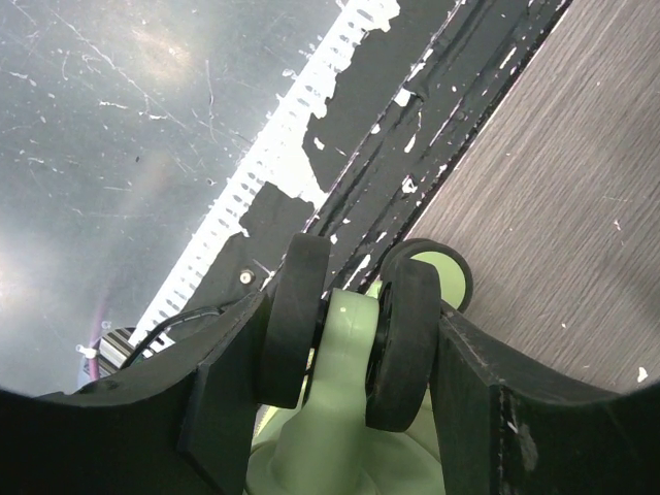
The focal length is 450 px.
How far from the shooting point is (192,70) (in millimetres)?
347

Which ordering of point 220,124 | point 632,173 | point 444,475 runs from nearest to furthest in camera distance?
point 444,475 → point 632,173 → point 220,124

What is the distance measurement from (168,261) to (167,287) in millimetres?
21

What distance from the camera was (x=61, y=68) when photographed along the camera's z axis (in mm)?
367

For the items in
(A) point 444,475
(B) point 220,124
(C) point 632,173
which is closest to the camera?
(A) point 444,475

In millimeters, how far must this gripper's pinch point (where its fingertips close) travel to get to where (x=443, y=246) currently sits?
183

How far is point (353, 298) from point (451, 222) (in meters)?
0.203

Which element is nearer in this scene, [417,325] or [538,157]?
[417,325]

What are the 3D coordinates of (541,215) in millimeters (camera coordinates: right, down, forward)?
(150, -23, 307)

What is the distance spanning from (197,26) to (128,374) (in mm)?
327

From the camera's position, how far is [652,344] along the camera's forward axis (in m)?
0.297

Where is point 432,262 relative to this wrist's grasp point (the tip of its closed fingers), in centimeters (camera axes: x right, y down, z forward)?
(6.8, -0.9, 16.1)

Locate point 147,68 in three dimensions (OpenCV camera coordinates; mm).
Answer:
(-141, -139, 353)

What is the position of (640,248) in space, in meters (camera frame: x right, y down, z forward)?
(0.216, 0.000, 0.296)

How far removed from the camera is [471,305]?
1.046 feet

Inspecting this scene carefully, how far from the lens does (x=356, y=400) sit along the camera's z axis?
12.8 centimetres

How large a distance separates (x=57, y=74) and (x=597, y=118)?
0.412m

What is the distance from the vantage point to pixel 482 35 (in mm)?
308

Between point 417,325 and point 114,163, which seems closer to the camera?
point 417,325

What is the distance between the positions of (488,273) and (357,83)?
16.7 centimetres

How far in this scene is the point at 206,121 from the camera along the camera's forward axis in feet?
1.138

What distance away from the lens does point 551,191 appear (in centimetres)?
30.5

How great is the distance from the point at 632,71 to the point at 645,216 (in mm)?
99

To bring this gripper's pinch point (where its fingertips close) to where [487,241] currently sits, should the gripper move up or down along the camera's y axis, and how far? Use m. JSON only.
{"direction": "up", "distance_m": 0.024}

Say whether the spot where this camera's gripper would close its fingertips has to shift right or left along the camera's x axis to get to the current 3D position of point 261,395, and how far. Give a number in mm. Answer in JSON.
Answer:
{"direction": "left", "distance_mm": 24}

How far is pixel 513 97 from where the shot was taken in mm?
307
